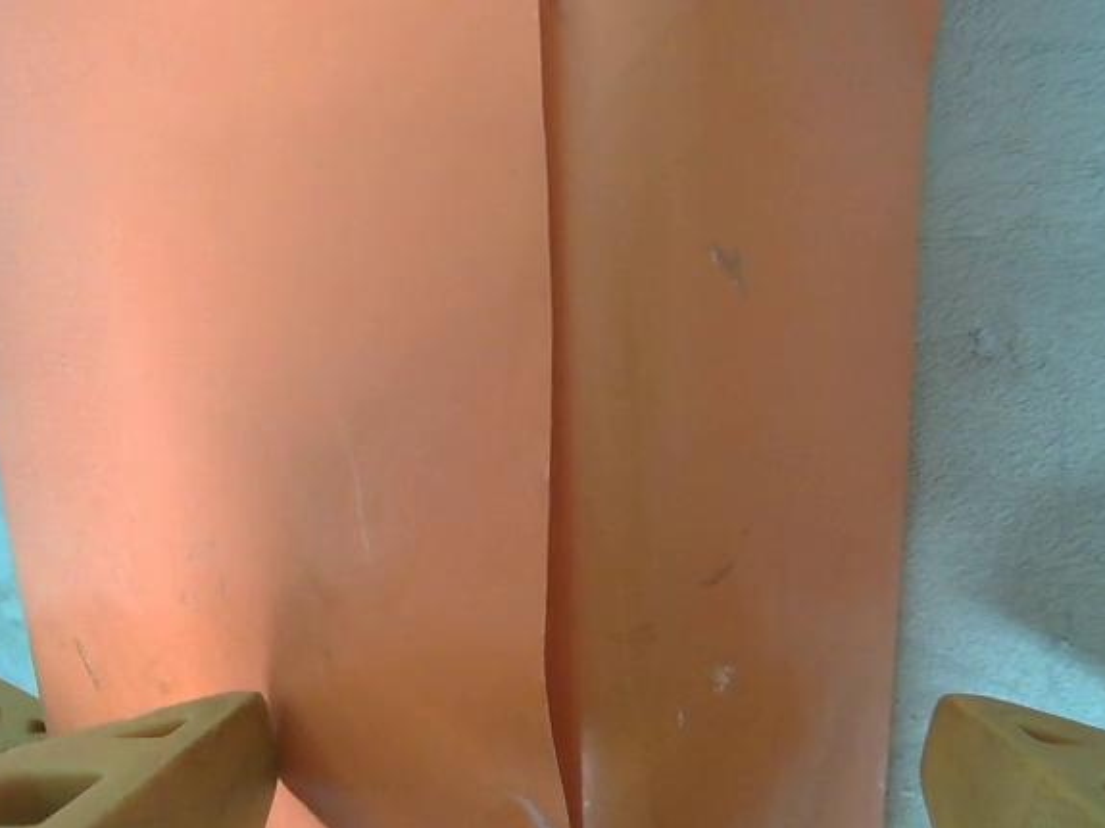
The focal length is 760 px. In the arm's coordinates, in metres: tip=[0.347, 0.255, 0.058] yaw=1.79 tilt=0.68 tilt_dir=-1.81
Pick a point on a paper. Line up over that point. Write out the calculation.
Paper: pixel (735, 385)
Spot straight below the gripper: (600, 729)
Error right in the picture ≈ 0.018 m
Error up in the picture ≈ 0.044 m
Picture right, in the arm's axes = (cos(yaw), sin(yaw)) = (cos(1.79), sin(1.79)) = (-0.217, 0.976)
Picture up, in the arm's axes = (-sin(yaw), cos(yaw)) = (-0.976, -0.217)
Move = error right × picture right + error up × picture up = 0.018 × (-0.217, 0.976) + 0.044 × (-0.976, -0.217) = (-0.047, 0.008) m
New position = tip + move = (0.347, 0.255) + (-0.047, 0.008) = (0.300, 0.263) m
Length of the move = √((-0.047)² + 0.008²) = 0.048 m
Already lined up (within 0.02 m)? 0.048 ≥ 0.02, so no
